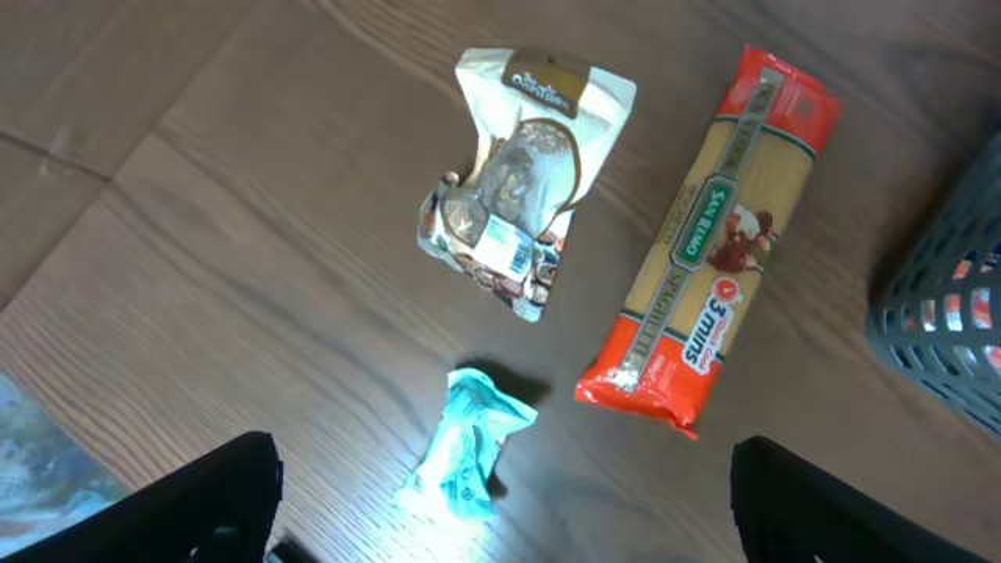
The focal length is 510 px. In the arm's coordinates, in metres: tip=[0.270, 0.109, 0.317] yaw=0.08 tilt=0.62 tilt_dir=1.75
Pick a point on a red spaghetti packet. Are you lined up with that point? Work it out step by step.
Red spaghetti packet: pixel (651, 376)
Going straight down, the gripper lands at: (532, 387)
Error right in the image ~ 0.090 m
Error up in the image ~ 0.010 m
Image right, in the arm's axes = (cos(yaw), sin(yaw)) = (cos(0.08), sin(0.08)) = (0.997, 0.080)
Image up, in the arm's axes = (-sin(yaw), cos(yaw)) = (-0.080, 0.997)
Move = error right * image right + error up * image up = 0.090 * (0.997, 0.080) + 0.010 * (-0.080, 0.997) = (0.089, 0.017) m
Target = tip + move = (0.270, 0.109) + (0.089, 0.017) = (0.359, 0.126) m
Distance to move = sqrt(0.089**2 + 0.017**2) = 0.091 m
Lined up (within 0.02 m)? 0.091 >= 0.02, so no
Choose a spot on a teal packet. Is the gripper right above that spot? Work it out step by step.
Teal packet: pixel (485, 415)
Going straight down, the gripper lands at: (532, 387)
Error right in the image ~ -0.033 m
Error up in the image ~ -0.018 m
Image right, in the arm's axes = (cos(yaw), sin(yaw)) = (cos(0.08), sin(0.08)) = (0.997, 0.080)
Image up, in the arm's axes = (-sin(yaw), cos(yaw)) = (-0.080, 0.997)
Move = error right * image right + error up * image up = -0.033 * (0.997, 0.080) + (-0.018) * (-0.080, 0.997) = (-0.031, -0.021) m
Target = tip + move = (0.270, 0.109) + (-0.031, -0.021) = (0.239, 0.088) m
Distance to move = sqrt((-0.031)**2 + (-0.021)**2) = 0.037 m
Lined up (within 0.02 m)? 0.037 >= 0.02, so no
